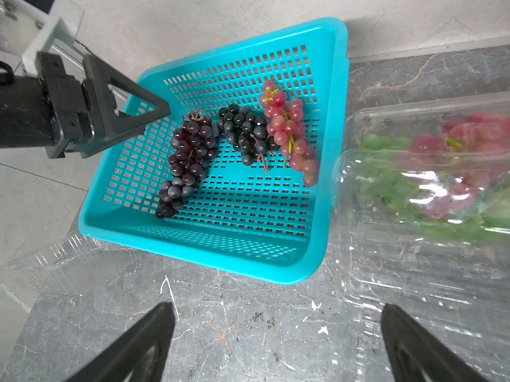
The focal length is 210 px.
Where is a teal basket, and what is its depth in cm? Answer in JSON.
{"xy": [252, 223], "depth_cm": 30.3}
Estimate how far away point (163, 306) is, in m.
0.08
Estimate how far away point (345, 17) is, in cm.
30.4
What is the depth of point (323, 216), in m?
0.17
